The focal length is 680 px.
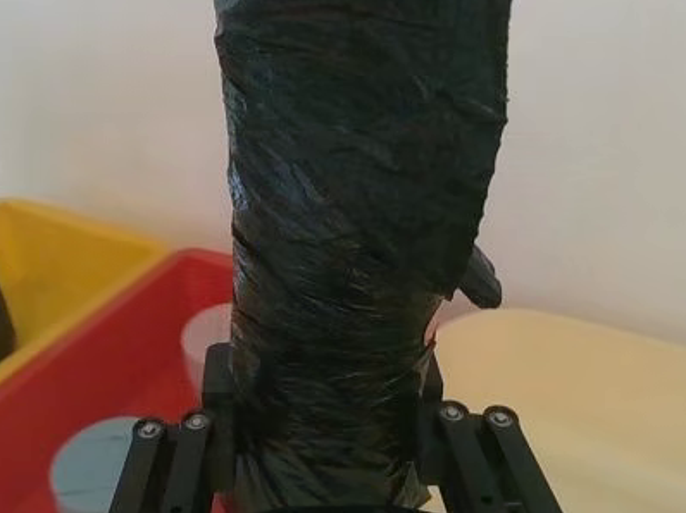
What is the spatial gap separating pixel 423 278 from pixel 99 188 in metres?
0.452

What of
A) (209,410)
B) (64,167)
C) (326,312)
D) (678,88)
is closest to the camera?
(326,312)

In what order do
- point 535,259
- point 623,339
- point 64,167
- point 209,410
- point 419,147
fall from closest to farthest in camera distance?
point 419,147 → point 209,410 → point 623,339 → point 535,259 → point 64,167

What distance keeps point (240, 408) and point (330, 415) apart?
2.1 centimetres

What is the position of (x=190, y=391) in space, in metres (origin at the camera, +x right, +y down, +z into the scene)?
(-0.095, 0.084, 0.425)

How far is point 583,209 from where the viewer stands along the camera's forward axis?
1.191ft

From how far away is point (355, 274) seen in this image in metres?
0.125

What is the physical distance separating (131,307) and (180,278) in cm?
4.3

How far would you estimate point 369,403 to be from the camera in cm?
14.6

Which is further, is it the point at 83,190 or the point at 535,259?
the point at 83,190

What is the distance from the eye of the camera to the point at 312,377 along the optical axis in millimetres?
142

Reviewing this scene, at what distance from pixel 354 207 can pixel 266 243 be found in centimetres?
1.9

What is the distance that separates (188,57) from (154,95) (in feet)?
0.148

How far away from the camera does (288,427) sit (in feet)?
0.488

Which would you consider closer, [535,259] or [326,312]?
[326,312]

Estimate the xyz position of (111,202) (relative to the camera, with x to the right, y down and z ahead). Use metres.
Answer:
(-0.183, -0.043, 0.524)

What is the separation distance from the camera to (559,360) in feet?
1.216

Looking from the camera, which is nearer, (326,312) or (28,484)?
(326,312)

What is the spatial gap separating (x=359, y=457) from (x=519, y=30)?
253 millimetres

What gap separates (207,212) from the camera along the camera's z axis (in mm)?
484

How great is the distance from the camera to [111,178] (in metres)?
0.512

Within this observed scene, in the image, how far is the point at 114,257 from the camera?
0.463 m

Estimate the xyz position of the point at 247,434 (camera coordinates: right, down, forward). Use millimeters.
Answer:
(-22, 40, 154)
